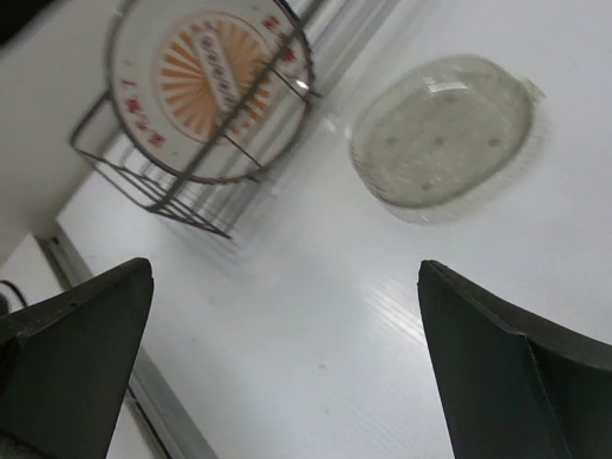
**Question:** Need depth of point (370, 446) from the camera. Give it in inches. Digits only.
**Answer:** 12.3

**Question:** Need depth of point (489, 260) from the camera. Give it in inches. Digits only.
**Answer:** 12.8

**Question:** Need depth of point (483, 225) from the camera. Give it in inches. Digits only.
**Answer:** 13.3

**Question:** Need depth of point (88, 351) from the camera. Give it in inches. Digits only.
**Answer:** 4.2

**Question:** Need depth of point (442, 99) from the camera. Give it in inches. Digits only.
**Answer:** 16.1

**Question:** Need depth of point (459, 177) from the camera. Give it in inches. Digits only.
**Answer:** 14.4

